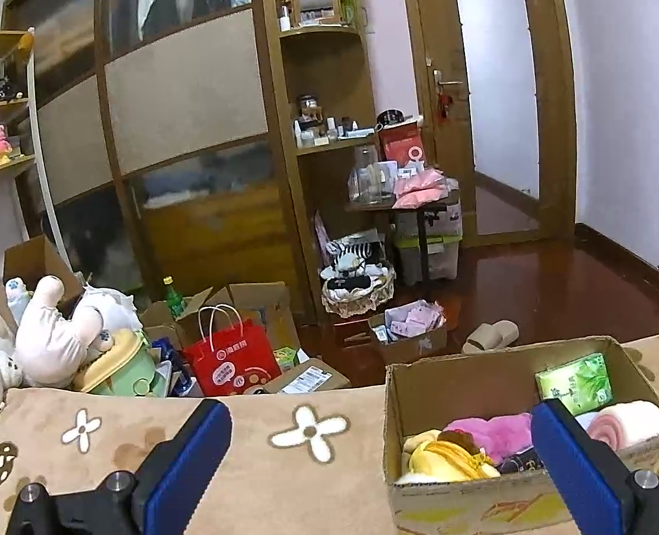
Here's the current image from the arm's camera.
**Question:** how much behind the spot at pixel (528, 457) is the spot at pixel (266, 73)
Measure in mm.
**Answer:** 848 mm.

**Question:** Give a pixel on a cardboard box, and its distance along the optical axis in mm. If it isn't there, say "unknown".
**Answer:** (449, 519), 226 mm

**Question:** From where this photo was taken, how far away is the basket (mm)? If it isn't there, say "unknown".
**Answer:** 1264 mm.

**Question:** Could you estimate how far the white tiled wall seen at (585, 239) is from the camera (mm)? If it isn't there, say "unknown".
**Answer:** unknown

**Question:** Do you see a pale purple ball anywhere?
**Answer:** No.

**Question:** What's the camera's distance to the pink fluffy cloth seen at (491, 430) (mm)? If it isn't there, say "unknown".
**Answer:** 307 mm.

